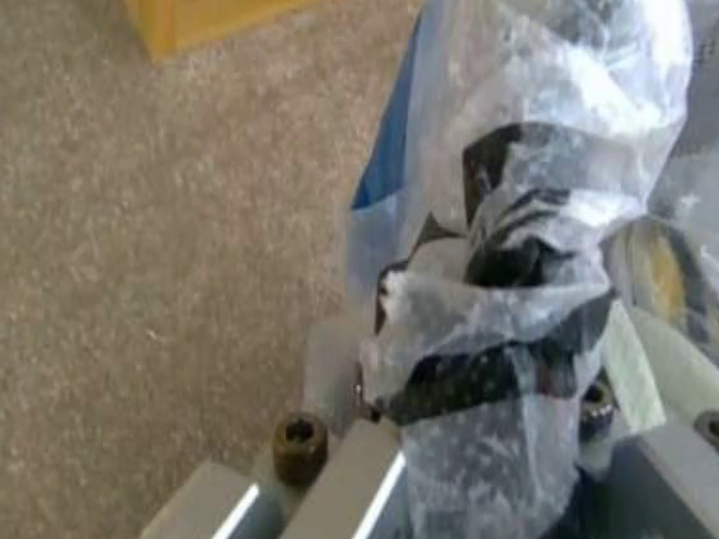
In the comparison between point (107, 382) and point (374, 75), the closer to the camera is point (107, 382).
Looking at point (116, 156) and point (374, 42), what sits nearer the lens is point (116, 156).
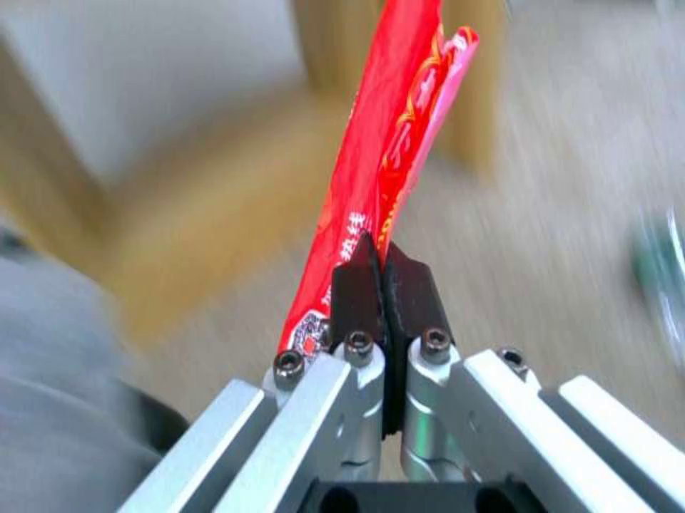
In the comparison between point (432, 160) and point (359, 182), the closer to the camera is point (359, 182).
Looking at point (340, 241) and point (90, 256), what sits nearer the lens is point (340, 241).
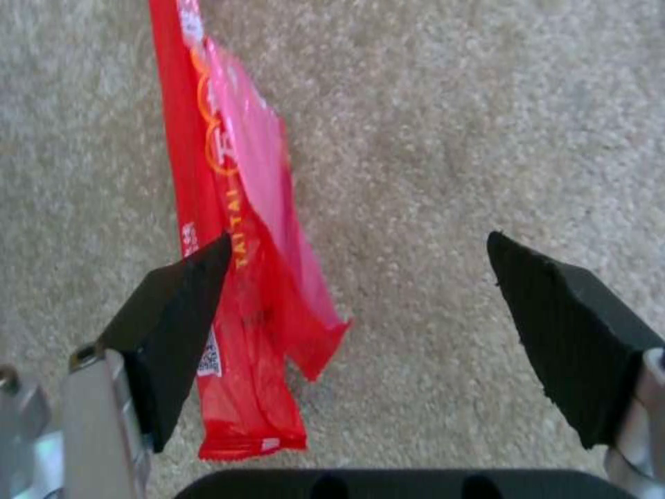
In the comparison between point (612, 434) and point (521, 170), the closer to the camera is point (612, 434).
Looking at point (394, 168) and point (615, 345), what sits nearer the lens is point (615, 345).
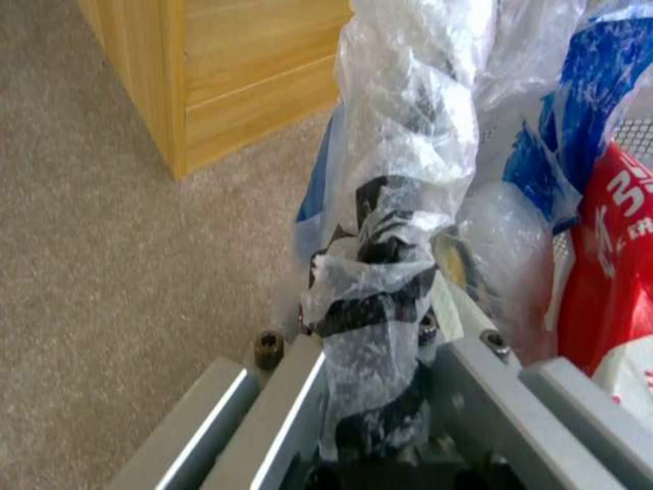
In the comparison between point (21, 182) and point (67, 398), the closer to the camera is point (67, 398).
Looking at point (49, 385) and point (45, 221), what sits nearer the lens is point (49, 385).
